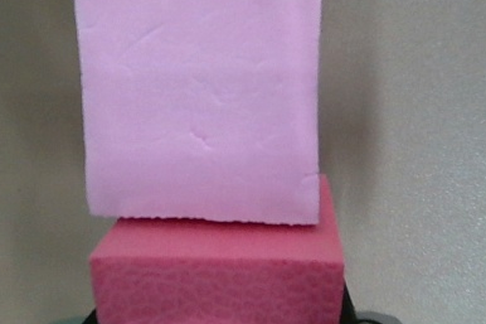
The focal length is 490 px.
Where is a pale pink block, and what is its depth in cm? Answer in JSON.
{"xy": [199, 56], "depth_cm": 12.0}
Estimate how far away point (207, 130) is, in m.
0.122
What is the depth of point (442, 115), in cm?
17.1
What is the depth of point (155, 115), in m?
0.123
